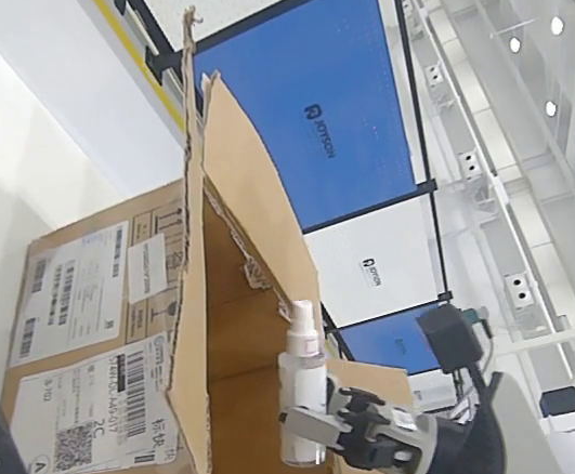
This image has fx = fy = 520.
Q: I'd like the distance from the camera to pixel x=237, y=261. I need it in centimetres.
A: 46.8
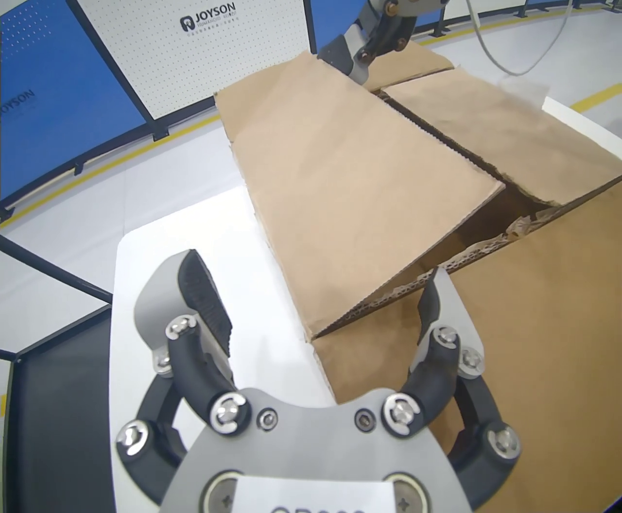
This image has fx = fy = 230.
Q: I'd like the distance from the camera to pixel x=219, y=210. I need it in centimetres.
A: 43.3
